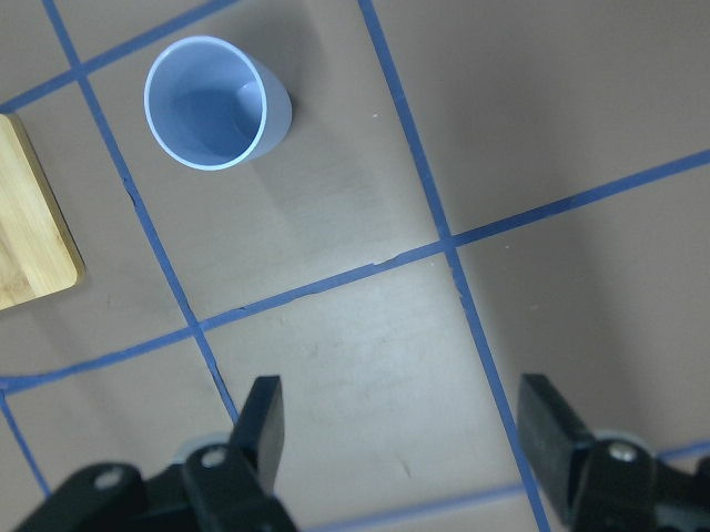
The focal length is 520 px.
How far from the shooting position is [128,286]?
0.47m

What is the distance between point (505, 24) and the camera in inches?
14.74

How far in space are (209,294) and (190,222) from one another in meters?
0.07

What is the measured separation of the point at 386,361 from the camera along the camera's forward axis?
453 mm

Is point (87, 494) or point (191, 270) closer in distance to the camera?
point (87, 494)

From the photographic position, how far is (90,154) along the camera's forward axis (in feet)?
1.45

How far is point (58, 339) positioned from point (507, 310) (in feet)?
1.36

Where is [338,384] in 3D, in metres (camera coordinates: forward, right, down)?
(0.465, -0.023, 0.108)

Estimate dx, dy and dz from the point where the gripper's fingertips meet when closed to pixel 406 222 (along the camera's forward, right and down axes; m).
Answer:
(0.261, 0.023, -0.072)

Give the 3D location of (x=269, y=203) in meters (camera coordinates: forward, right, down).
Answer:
(0.432, -0.079, -0.050)

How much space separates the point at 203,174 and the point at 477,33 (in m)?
0.24

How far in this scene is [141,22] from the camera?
40.8 cm

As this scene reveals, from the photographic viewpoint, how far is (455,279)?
42.7 centimetres

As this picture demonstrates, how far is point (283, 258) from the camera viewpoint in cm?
44.2

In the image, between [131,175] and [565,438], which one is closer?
[565,438]

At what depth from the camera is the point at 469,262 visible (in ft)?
1.38

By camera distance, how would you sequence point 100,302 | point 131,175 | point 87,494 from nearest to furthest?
point 87,494
point 131,175
point 100,302

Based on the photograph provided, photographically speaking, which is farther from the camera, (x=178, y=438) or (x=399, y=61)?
(x=178, y=438)

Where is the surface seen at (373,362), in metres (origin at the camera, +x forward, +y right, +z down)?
(0.455, 0.008, 0.087)

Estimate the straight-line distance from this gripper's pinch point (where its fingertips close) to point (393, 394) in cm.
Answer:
31.0

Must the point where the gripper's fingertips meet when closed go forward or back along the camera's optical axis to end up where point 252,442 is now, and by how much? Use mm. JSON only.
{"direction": "back", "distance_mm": 47}

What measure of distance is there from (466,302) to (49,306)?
1.258 ft

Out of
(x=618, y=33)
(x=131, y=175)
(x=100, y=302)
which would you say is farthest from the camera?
(x=100, y=302)

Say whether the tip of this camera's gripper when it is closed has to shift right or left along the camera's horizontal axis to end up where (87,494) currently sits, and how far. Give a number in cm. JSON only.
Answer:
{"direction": "left", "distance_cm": 6.1}

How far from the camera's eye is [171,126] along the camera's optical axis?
33.8 centimetres

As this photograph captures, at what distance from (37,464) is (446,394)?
0.43 m

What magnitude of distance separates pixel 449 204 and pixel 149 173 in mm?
253
